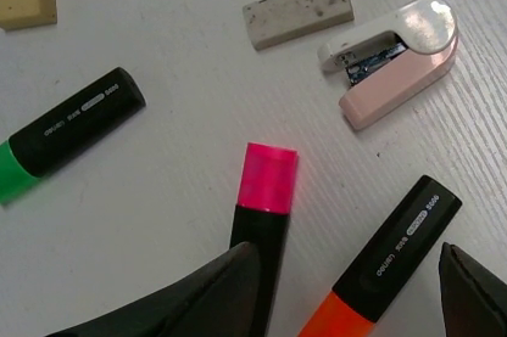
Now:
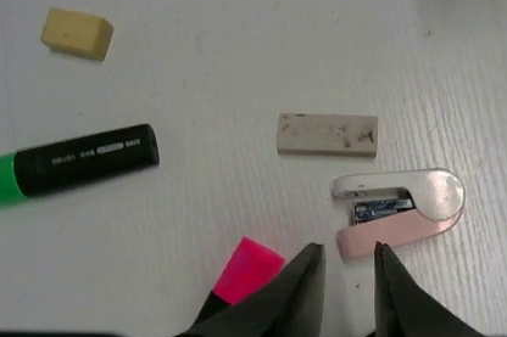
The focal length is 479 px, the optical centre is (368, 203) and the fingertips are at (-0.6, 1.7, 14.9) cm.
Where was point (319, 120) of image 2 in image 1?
out of view
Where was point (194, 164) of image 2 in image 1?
[179, 92]
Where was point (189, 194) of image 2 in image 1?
[185, 122]
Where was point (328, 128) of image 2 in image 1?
[295, 3]
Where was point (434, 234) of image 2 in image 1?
[438, 72]
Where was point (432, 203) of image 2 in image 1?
[423, 36]
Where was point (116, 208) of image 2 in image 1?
[122, 161]
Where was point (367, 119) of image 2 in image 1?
out of view
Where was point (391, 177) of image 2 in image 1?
[373, 24]
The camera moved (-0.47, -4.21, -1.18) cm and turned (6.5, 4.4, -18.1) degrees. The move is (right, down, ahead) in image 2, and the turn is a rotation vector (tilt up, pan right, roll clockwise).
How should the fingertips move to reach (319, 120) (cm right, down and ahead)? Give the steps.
Same point in image 1: out of view, so can't triangulate
Depth by eye ≈ 26.0 cm
Right of the camera = (x − centre x) × depth ÷ focal length = (319 − 368) × 26.0 ÷ 479 = -2.7 cm
Down from the camera = (y − centre y) × depth ÷ focal length = (120 − 203) × 26.0 ÷ 479 = -4.5 cm
From the fingertips = (right, down, depth) − fingertips = (-2.7, -4.5, 26.0) − (-0.6, 1.7, 14.9) = (-2.1, -6.2, 11.1) cm
If I closed now, would that point be between the fingertips? no
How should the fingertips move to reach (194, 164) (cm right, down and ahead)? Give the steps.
Same point in image 1: (179, 92)
Lens distortion: small
Corrected for the turn = (179, 92) rotated by (-6.5, -4.4, 18.1) degrees = (178, 86)
Shift in y = 86 − 164 = -78 px
Pixels from centre = 86 − 203 = -117 px
Depth = (focal length × move down − pixels from centre × move ahead) ÷ shift = (479 × (-4.21) − (-117) × (-1.18)) ÷ (-78) = (-2016.59 − 138.06) ÷ (-78) = -2154.65 ÷ (-78) = 27.6 cm
Right of the camera = (x − centre x) × depth ÷ focal length = (194 − 368) × 27.6 ÷ 479 = -10.0 cm
Down from the camera = (y − centre y) × depth ÷ focal length = (164 − 203) × 27.6 ÷ 479 = -2.2 cm
From the fingertips = (right, down, depth) − fingertips = (-10.0, -2.2, 27.6) − (-0.6, 1.7, 14.9) = (-9.4, -3.9, 12.7) cm
If I closed now, would that point be between the fingertips? no
